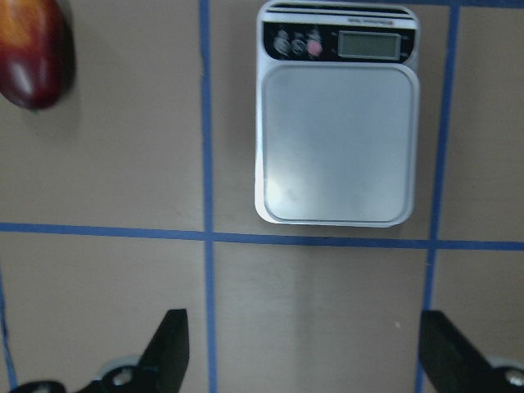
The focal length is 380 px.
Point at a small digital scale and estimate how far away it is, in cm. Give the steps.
Position in the image: (337, 81)
Opposite edges: (256, 112), (418, 115)
Size in the image = sqrt((418 - 256)**2 + (115 - 112)**2) = 162 px
Actual size ~ 14.9 cm
Distance = focal length * actual size / size in the image = 380 * 14.9 / 162 = 35.0 cm
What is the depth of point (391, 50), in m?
0.344
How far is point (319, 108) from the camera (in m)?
0.352
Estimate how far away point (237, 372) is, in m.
0.456
